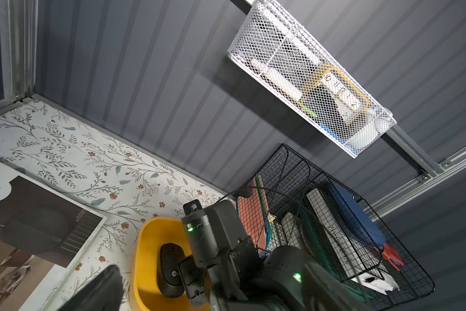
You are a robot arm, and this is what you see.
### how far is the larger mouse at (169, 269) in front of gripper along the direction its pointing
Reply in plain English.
The forward distance from the fingertips along the approach axis to the larger mouse at (169, 269) is 17.7 centimeters.

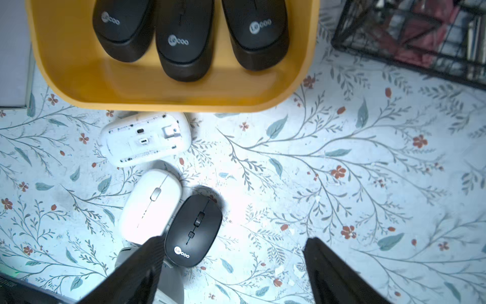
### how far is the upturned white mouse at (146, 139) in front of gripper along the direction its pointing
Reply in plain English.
The forward distance from the fingertips along the approach axis to the upturned white mouse at (146, 139) is 12.1 centimeters.

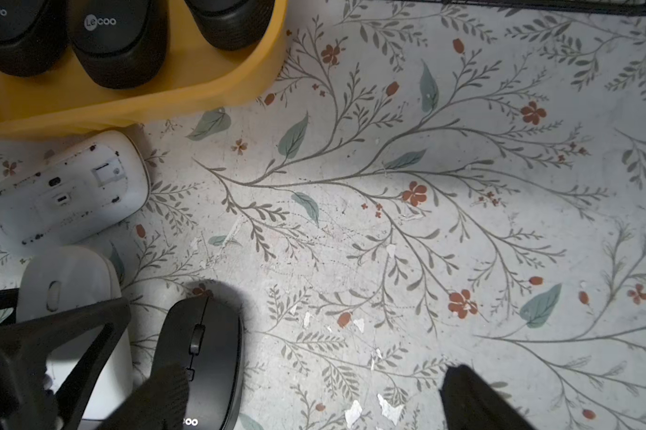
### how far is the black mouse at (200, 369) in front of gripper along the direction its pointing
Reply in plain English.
The forward distance from the fingertips along the approach axis to the black mouse at (200, 369) is 7.4 centimeters.

